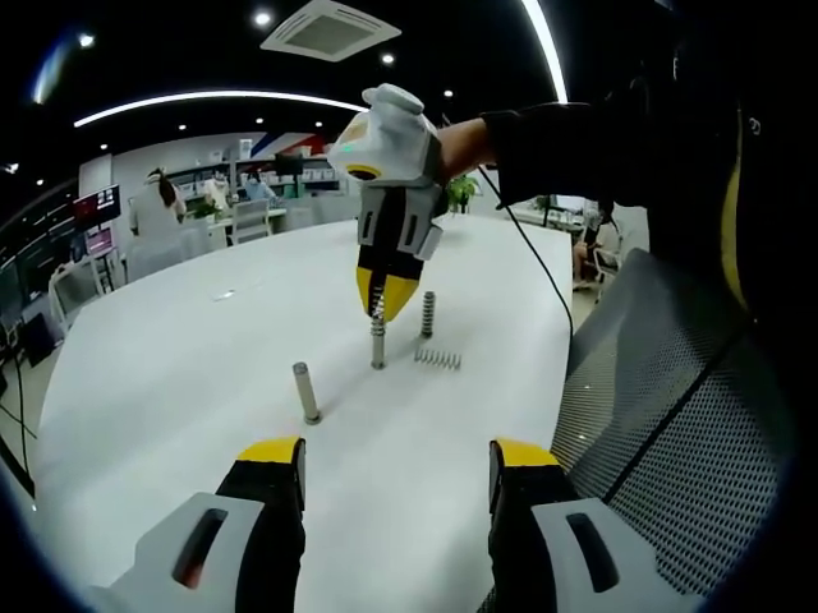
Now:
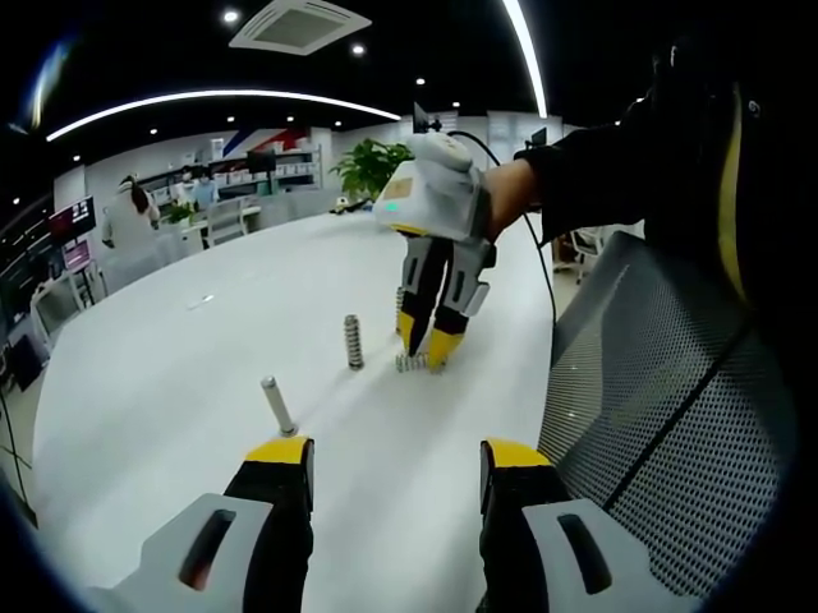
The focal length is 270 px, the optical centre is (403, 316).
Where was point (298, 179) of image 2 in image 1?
[324, 184]
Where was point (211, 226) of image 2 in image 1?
[236, 225]
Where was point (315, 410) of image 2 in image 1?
[336, 403]
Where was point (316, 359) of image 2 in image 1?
[338, 356]
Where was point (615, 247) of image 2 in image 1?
[630, 264]
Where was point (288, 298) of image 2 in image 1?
[312, 297]
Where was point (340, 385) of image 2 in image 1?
[361, 381]
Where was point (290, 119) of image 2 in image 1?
[319, 124]
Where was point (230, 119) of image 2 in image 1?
[259, 120]
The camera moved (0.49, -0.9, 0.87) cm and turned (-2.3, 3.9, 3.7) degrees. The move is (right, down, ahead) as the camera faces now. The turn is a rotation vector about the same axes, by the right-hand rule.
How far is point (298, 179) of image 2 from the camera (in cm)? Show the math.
In image 1: (324, 184)
Lens distortion: too large to triangulate
Estimated depth ~ 521.2 cm
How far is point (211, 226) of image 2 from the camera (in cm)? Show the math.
In image 1: (236, 225)
Lens distortion: too large to triangulate
Estimated depth ~ 223.1 cm
